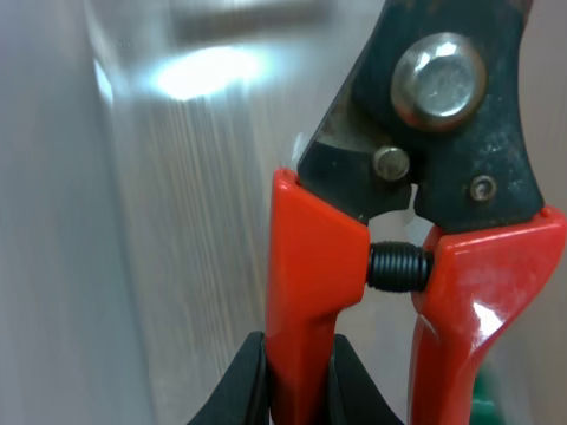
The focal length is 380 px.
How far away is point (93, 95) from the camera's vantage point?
0.539 ft

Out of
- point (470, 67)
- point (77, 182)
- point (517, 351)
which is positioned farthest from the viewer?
point (517, 351)

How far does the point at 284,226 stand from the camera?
72 millimetres

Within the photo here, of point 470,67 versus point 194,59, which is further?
point 194,59

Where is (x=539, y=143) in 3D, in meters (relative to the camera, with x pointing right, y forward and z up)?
(0.132, 0.191, 0.036)

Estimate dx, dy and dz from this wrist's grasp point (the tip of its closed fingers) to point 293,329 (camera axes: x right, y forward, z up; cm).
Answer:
(-0.1, -1.8, 1.1)

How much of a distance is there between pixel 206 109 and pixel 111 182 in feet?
0.17

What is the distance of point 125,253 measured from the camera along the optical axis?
0.534 feet

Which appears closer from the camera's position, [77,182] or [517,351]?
[77,182]

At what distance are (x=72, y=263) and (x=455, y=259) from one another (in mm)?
149

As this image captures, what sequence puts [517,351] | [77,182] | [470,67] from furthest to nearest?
[517,351] → [77,182] → [470,67]

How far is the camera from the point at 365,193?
0.236ft

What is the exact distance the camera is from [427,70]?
0.06 meters

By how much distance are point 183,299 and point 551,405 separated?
0.610 ft

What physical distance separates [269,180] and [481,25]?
0.12 meters

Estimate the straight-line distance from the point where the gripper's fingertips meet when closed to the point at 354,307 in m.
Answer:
0.09

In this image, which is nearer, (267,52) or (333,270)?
(333,270)

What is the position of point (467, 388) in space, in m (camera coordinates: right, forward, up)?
(0.039, 0.079, -0.037)

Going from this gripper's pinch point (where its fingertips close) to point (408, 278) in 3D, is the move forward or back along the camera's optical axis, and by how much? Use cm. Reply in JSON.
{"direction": "back", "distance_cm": 2.2}

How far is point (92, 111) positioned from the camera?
16.4 cm

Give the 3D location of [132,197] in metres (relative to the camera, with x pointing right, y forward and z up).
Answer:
(-0.064, 0.164, 0.006)

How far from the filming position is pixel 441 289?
0.07 meters

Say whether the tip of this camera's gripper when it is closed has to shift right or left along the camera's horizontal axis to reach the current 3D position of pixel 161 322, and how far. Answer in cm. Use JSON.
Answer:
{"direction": "left", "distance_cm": 5.5}

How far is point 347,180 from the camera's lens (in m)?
0.07

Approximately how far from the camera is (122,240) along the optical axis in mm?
163

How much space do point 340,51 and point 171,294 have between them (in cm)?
13.5

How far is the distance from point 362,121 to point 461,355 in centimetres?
5.0
